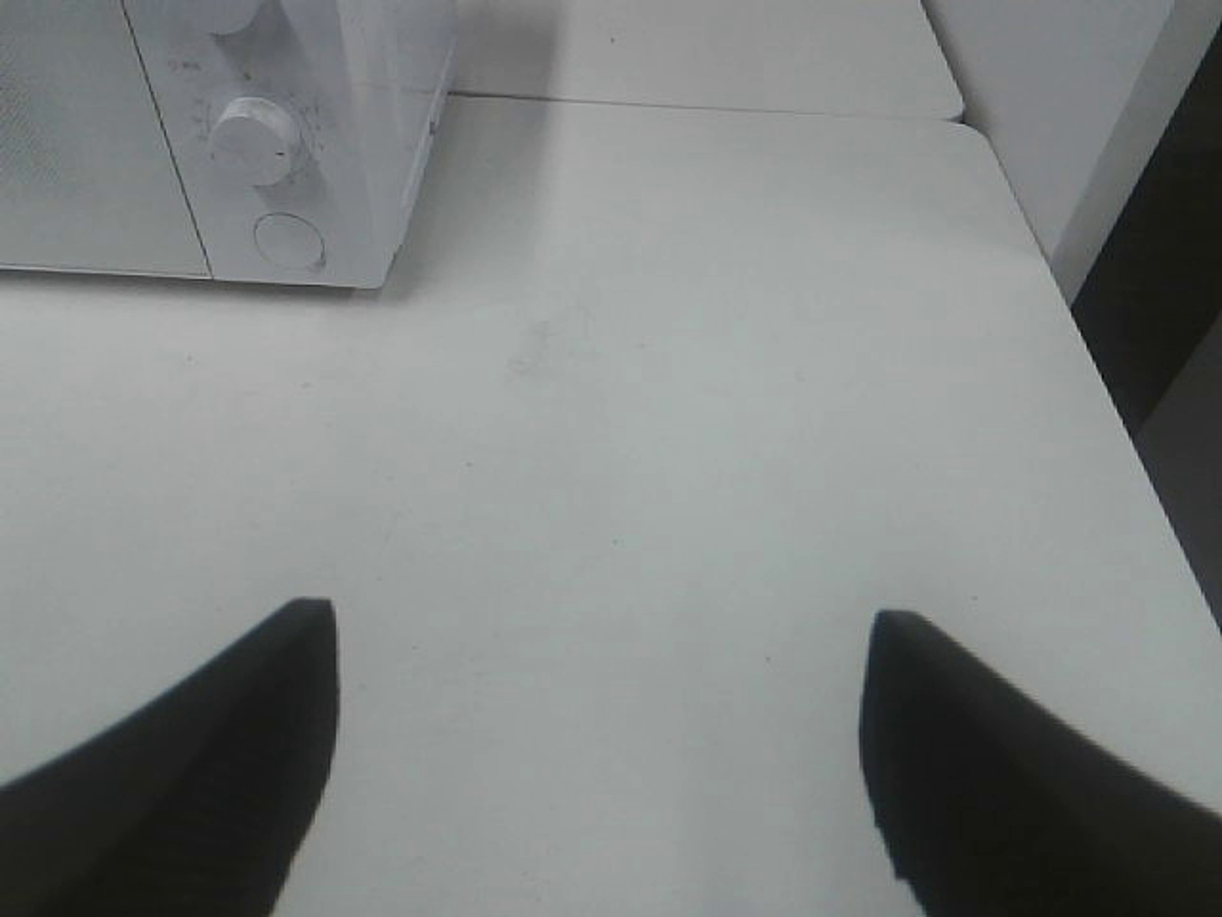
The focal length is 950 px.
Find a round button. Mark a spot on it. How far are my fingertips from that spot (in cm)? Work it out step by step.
Where the fingertips would meet: at (612, 670), depth ≈ 12.0 cm
Round button: at (256, 144), depth ≈ 44.4 cm
Ahead = object depth - fingertip depth = 44.4 - 12.0 = 32.4 cm
Right of the fingertips ≈ -16.4 cm
Down from the fingertips ≈ -16.0 cm
Straight-line distance = √(ahead² + right² + down²) = √(32.4² + (-16.4)² + (-16.0)²) = 39.7 cm
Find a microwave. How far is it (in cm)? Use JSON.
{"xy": [188, 138], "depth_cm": 46.1}
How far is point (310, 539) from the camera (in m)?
0.427
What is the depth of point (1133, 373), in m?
1.208
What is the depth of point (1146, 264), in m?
1.093
